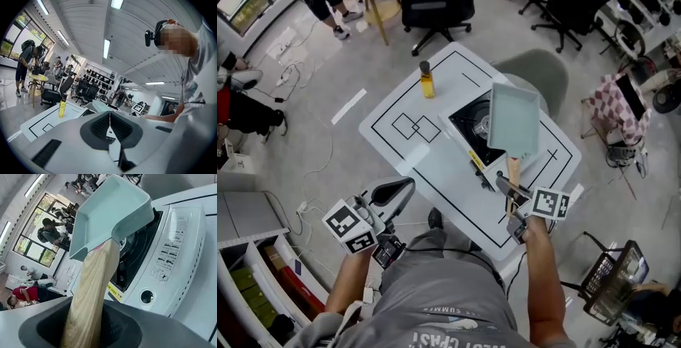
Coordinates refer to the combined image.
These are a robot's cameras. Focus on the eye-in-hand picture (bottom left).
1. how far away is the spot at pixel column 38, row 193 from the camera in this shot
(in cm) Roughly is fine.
296 cm
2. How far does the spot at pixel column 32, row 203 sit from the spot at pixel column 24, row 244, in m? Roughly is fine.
2.15 m
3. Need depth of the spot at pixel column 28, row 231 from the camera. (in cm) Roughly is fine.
329 cm
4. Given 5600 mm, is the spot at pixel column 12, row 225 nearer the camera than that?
Yes
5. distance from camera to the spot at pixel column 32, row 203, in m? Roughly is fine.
2.93 m
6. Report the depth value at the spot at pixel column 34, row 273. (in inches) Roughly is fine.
116 in
